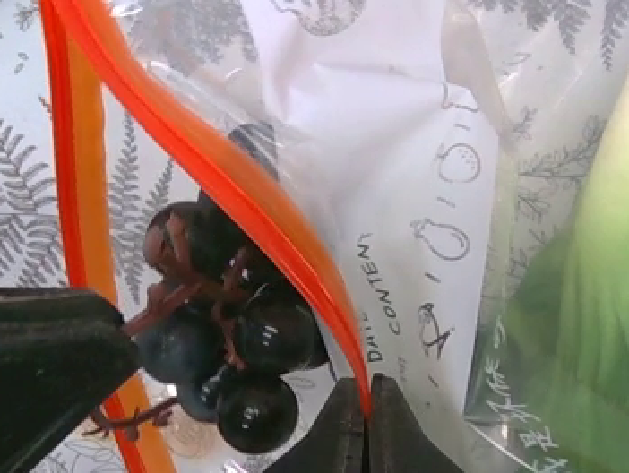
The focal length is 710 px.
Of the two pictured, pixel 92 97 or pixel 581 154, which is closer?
pixel 92 97

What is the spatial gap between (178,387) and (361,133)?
6.7 cm

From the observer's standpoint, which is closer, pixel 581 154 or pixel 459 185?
pixel 459 185

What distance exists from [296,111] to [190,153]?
0.081 feet

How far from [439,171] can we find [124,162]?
189mm

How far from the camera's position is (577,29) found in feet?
0.767

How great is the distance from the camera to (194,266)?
0.147m

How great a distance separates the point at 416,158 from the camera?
140 mm

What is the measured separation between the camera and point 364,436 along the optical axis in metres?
0.107

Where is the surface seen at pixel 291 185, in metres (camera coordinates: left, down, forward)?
(0.004, -0.009, 0.133)

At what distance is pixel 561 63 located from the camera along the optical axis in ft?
0.773

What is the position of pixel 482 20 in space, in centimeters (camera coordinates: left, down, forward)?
(-5.8, -7.4, 24.5)

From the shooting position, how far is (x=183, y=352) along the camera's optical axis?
14.6 cm

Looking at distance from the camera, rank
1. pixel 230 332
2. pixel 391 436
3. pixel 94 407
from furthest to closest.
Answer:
pixel 230 332, pixel 94 407, pixel 391 436

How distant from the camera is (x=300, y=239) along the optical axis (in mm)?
123

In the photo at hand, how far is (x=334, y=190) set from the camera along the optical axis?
137 mm

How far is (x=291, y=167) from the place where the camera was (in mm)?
135

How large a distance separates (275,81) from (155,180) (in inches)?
6.45

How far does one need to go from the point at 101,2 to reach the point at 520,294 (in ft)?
0.492

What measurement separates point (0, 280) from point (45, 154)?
0.197 ft

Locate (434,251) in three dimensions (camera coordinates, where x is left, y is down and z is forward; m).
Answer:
(-0.024, 0.003, 0.139)

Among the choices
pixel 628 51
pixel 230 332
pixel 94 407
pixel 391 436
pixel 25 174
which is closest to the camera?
pixel 391 436

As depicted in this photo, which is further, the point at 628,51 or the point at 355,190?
the point at 628,51
